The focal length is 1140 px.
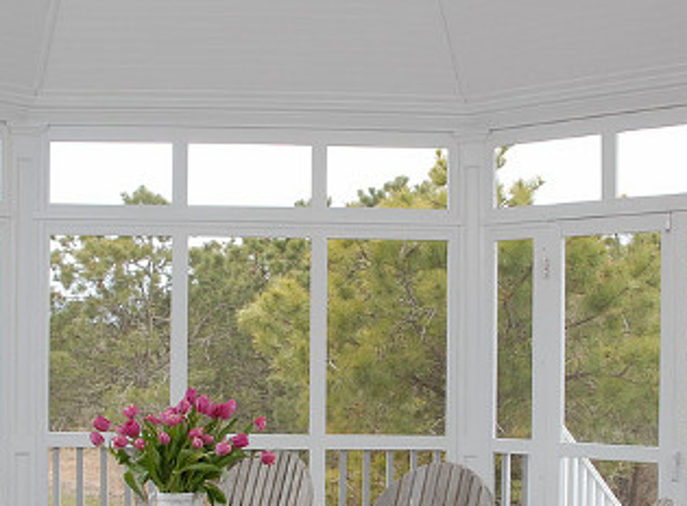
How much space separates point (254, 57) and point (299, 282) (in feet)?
4.19

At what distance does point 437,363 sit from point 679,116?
1.93 metres

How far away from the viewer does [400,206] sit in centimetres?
668

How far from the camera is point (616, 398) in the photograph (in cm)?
605

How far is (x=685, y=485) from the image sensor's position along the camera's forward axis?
18.7 ft

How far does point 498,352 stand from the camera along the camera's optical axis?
21.4ft

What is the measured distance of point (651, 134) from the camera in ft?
19.9

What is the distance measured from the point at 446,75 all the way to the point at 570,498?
248 cm

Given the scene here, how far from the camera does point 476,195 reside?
661 cm

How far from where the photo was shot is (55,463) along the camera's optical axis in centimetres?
660

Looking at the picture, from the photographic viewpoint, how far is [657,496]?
5805mm

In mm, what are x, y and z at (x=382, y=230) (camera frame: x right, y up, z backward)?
(231, 130, -6622)

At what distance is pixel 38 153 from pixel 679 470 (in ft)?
13.0

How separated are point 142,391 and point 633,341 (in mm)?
2775

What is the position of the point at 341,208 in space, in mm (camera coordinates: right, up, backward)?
(-8, 253, -6626)

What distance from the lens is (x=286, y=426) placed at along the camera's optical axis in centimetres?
653

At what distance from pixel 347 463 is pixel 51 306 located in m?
1.92

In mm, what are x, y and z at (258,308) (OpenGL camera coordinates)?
(-486, -325, -6619)
